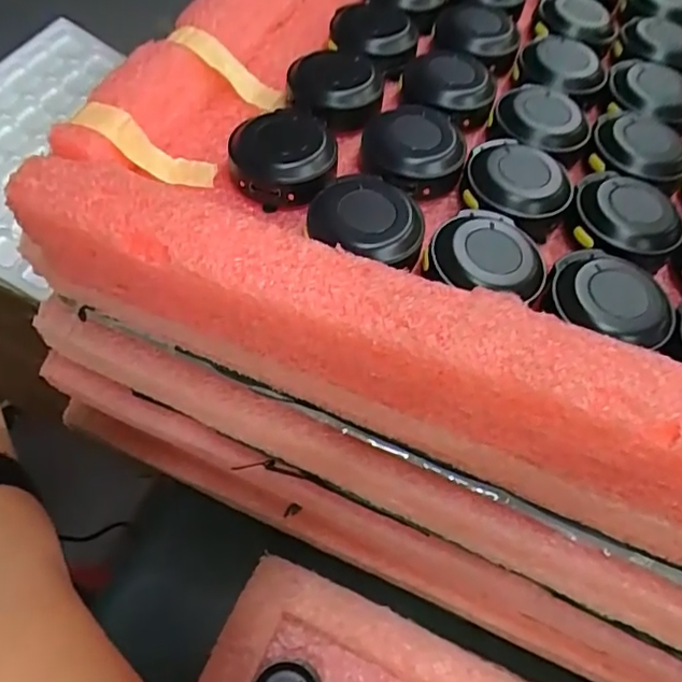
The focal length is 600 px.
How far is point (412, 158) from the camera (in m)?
0.166
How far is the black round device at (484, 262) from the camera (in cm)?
14.8
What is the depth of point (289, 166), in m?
0.160
